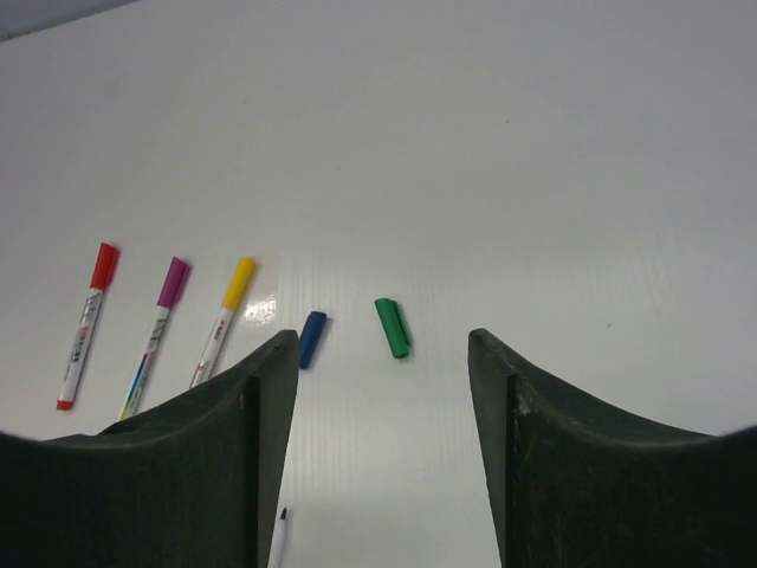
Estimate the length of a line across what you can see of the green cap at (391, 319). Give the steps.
Physical size: about 4.1 cm
Endpoints: (385, 299), (404, 356)
Apparent size = sqrt((404 - 385)^2 + (356 - 299)^2) = 60 px
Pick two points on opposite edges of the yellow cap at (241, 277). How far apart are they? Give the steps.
Physical size: about 4.2 cm
Endpoints: (228, 309), (249, 258)
Apparent size = sqrt((249 - 228)^2 + (309 - 258)^2) = 55 px
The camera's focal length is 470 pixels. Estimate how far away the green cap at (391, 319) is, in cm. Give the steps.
Depth = focal length * physical size / apparent size = 470 * 4.1 / 60 = 32.1 cm
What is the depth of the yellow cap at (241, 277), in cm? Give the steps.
Depth = focal length * physical size / apparent size = 470 * 4.2 / 55 = 35.9 cm
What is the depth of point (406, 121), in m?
0.367
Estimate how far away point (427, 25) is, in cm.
39.2
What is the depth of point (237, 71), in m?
0.437
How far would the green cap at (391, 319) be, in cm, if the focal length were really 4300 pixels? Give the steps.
Depth = focal length * physical size / apparent size = 4300 * 4.1 / 60 = 293.8 cm
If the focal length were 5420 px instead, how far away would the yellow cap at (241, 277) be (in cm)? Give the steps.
Depth = focal length * physical size / apparent size = 5420 * 4.2 / 55 = 413.9 cm
